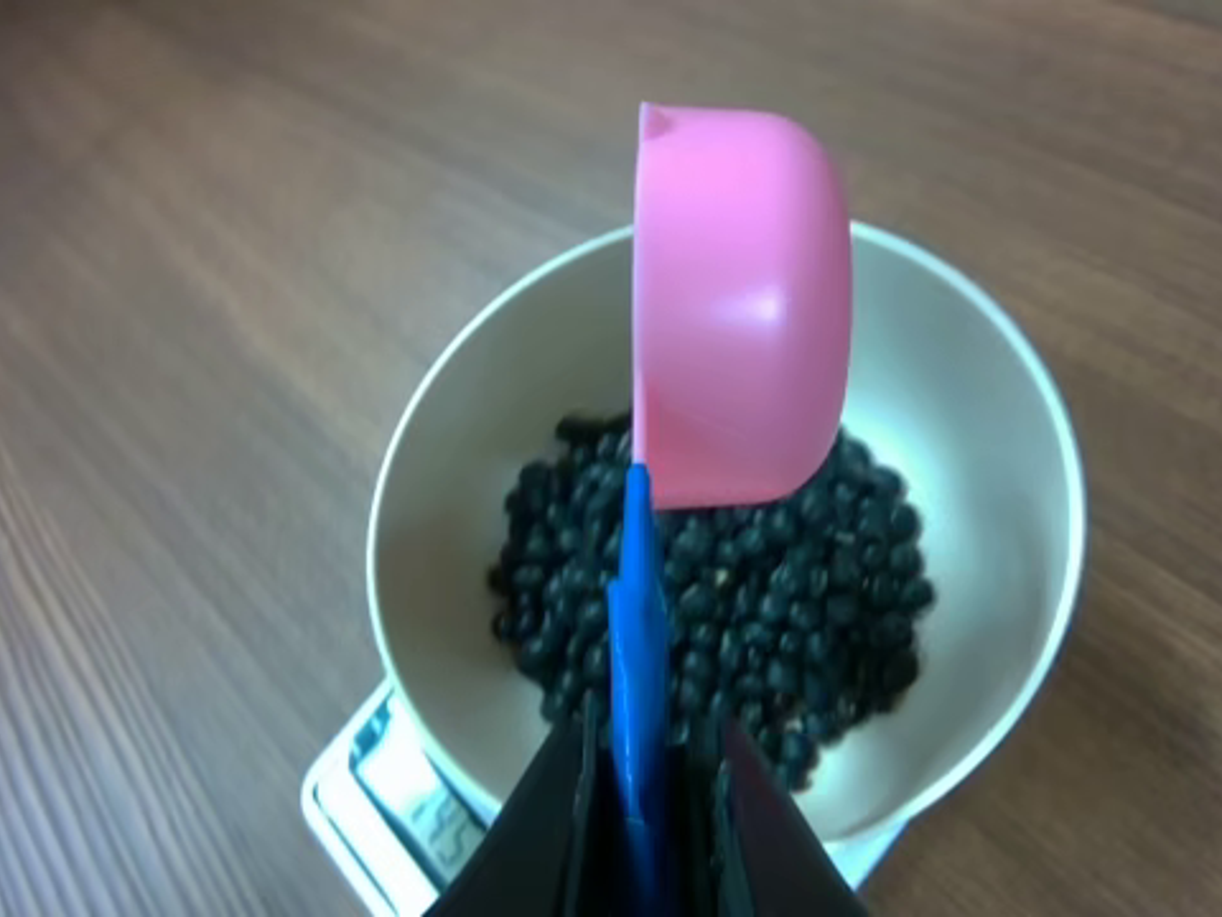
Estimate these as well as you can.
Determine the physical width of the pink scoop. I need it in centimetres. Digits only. 3.5
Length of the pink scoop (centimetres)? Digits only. 6.7
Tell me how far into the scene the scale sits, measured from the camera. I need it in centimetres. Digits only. 25.9
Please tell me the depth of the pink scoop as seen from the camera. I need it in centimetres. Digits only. 12.7
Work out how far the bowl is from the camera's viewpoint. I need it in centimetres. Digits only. 22.0
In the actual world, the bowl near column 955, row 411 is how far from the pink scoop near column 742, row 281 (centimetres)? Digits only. 11.5
